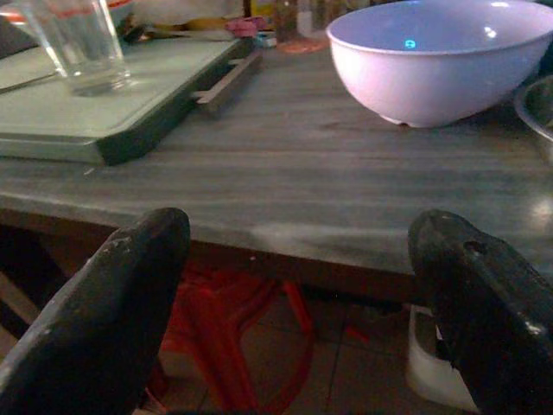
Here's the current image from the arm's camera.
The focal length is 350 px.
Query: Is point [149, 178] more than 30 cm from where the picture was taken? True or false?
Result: False
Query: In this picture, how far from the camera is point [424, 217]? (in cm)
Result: 9.7 cm
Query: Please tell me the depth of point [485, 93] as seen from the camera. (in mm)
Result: 213 mm
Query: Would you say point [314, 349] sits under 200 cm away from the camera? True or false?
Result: True
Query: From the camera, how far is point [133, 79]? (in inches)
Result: 13.0 in
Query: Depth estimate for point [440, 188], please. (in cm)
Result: 18.2 cm
